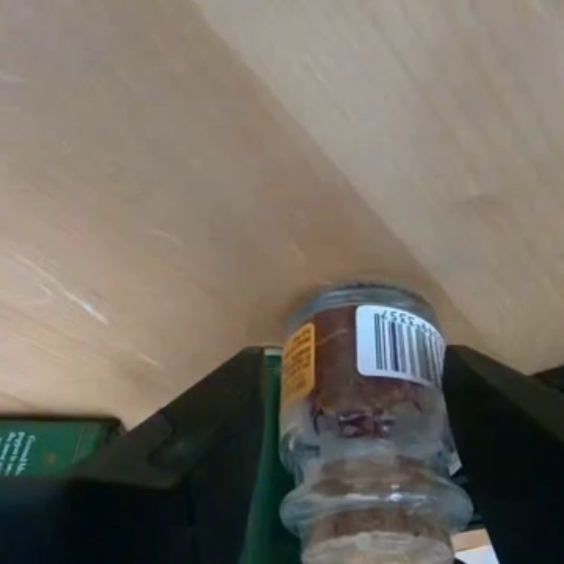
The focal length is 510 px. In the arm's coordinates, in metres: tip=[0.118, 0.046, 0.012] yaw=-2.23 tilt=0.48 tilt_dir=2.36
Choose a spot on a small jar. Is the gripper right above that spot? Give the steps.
Small jar: at (376, 508)
Spot straight below the gripper: (355, 368)
Gap right in the image ~ 0.004 m
Gap up in the image ~ 0.001 m
Image right, in the arm's axes = (cos(yaw), sin(yaw)) = (cos(-2.23), sin(-2.23)) = (-0.612, -0.790)
Image up, in the arm's axes = (-sin(yaw), cos(yaw)) = (0.790, -0.612)
Move = gap right * image right + gap up * image up = 0.004 * (-0.612, -0.790) + 0.001 * (0.790, -0.612) = (-0.002, -0.004) m
New position = tip + move = (0.118, 0.046) + (-0.002, -0.004) = (0.116, 0.042) m
Distance to move = sqrt((-0.002)**2 + (-0.004)**2) = 0.004 m
Lined up (within 0.02 m)? 0.004 < 0.02, so yes
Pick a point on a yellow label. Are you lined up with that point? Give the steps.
Yellow label: at (300, 347)
Spot straight below the gripper: (355, 368)
Gap right in the image ~ -0.012 m
Gap up in the image ~ -0.001 m
Image right, in the arm's axes = (cos(yaw), sin(yaw)) = (cos(-2.23), sin(-2.23)) = (-0.612, -0.790)
Image up, in the arm's axes = (-sin(yaw), cos(yaw)) = (0.790, -0.612)
Move = gap right * image right + gap up * image up = -0.012 * (-0.612, -0.790) + (-0.001) * (0.790, -0.612) = (0.007, 0.010) m
New position = tip + move = (0.118, 0.046) + (0.007, 0.010) = (0.125, 0.056) m
Distance to move = sqrt(0.007**2 + 0.010**2) = 0.012 m
Lined up (within 0.02 m)? 0.012 < 0.02, so yes
